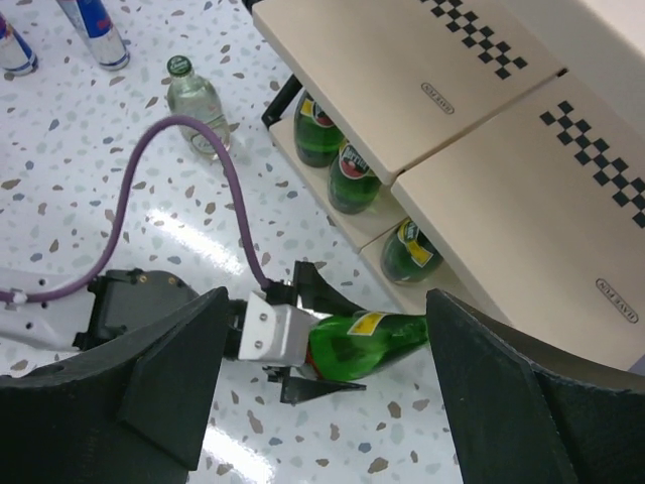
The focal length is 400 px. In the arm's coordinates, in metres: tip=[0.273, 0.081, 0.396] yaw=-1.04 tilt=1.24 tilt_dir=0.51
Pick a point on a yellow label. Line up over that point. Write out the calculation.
Yellow label: at (366, 325)
Going straight down, the gripper lands at: (317, 346)
Gap right in the image: about 0.047 m
Gap up in the image: about 0.029 m
Image right, in the arm's axes = (cos(yaw), sin(yaw)) = (cos(-1.04), sin(-1.04)) = (0.506, -0.862)
Image up, in the arm's axes = (-sin(yaw), cos(yaw)) = (0.862, 0.506)
Move = gap right * image right + gap up * image up = 0.047 * (0.506, -0.862) + 0.029 * (0.862, 0.506) = (0.049, -0.026) m
Target = tip + move = (0.273, 0.081) + (0.049, -0.026) = (0.322, 0.055) m
Distance to move = sqrt(0.049^2 + (-0.026)^2) = 0.055 m
Lined up already (within 0.02 m)? 0.055 >= 0.02, so no
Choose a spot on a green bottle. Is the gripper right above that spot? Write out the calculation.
Green bottle: at (353, 186)
Going straight down, the gripper lands at: (317, 346)
Gap right in the image: about 0.043 m
Gap up in the image: about 0.202 m
Image right, in the arm's axes = (cos(yaw), sin(yaw)) = (cos(-1.04), sin(-1.04)) = (0.506, -0.862)
Image up, in the arm's axes = (-sin(yaw), cos(yaw)) = (0.862, 0.506)
Move = gap right * image right + gap up * image up = 0.043 * (0.506, -0.862) + 0.202 * (0.862, 0.506) = (0.196, 0.065) m
Target = tip + move = (0.273, 0.081) + (0.196, 0.065) = (0.469, 0.146) m
Distance to move = sqrt(0.196^2 + 0.065^2) = 0.206 m
Lined up (within 0.02 m)? 0.206 >= 0.02, so no
